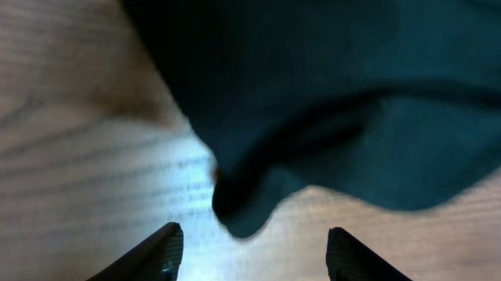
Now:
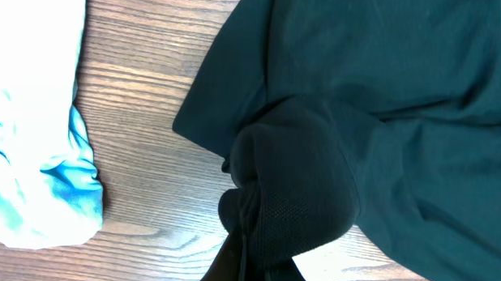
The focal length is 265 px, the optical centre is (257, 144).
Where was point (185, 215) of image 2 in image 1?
out of view
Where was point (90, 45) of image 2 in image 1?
out of view
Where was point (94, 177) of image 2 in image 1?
out of view
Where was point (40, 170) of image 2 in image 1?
out of view
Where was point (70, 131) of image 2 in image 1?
out of view
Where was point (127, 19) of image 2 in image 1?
out of view
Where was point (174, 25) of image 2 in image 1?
out of view
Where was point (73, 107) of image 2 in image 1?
out of view
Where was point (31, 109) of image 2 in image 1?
out of view
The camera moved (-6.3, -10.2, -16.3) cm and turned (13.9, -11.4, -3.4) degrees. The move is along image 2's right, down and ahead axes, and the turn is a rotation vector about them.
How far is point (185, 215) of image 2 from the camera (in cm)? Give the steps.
Match in image 1: out of view, so can't triangulate
Estimated depth ≈ 27.7 cm
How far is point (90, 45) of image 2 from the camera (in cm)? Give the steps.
Match in image 1: out of view, so can't triangulate
Estimated depth ≈ 24.0 cm
